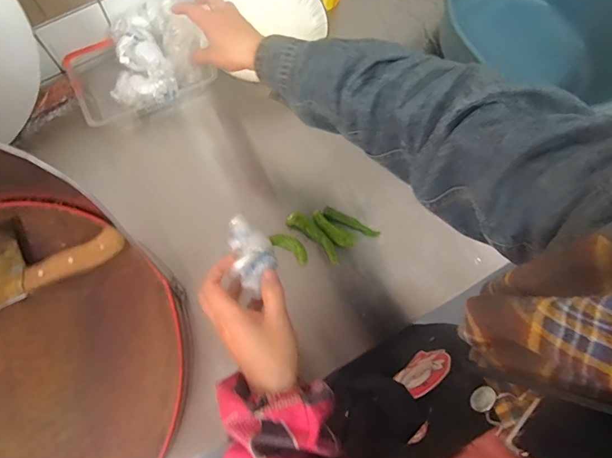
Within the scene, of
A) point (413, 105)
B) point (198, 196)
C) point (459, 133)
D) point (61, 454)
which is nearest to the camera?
point (459, 133)

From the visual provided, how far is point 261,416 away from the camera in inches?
12.69

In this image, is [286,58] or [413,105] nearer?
[413,105]

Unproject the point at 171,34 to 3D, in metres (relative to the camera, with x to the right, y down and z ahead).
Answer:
(-0.188, -0.273, 0.570)

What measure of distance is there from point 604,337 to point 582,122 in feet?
0.464

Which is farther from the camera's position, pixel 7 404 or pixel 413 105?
pixel 7 404

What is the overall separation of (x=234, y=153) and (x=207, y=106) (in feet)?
0.357

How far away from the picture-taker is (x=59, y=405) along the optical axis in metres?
0.486

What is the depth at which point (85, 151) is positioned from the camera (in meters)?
0.733

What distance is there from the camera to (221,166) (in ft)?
2.859

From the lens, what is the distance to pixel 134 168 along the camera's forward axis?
793 millimetres

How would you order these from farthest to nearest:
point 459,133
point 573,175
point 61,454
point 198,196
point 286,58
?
point 198,196
point 61,454
point 286,58
point 459,133
point 573,175

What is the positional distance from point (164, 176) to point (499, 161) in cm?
67.9

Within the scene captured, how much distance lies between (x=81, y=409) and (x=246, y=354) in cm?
28.1

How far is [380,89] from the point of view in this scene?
0.389 meters

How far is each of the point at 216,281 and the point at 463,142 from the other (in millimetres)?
228

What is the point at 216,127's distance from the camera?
0.854 meters

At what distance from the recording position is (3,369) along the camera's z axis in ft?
1.604

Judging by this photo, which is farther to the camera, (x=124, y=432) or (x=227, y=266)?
(x=124, y=432)

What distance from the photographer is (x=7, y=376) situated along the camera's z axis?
48.7 centimetres

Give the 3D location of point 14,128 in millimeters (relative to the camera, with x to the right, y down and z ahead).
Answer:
(-409, -141, 553)

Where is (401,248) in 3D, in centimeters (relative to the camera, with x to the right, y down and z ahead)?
(20.4, 4.1, 95.9)

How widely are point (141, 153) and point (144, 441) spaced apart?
1.705ft
